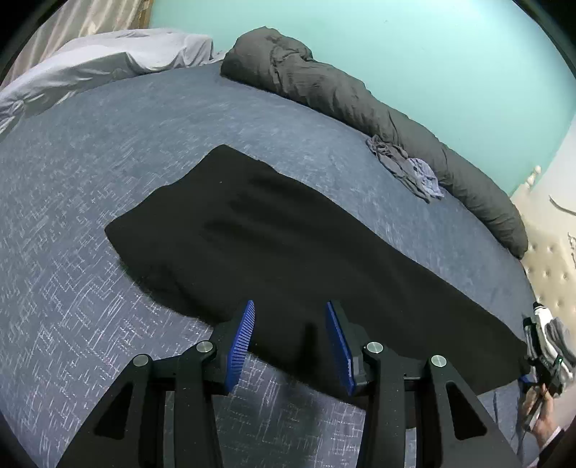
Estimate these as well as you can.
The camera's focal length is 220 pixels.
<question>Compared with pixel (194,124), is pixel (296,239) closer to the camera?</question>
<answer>yes</answer>
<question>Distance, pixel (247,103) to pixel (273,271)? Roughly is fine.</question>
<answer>515 millimetres</answer>
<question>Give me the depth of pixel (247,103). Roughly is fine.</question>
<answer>494 millimetres</answer>
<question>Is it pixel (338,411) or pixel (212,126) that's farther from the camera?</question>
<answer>pixel (212,126)</answer>
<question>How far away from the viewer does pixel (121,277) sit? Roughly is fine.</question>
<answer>141 millimetres</answer>
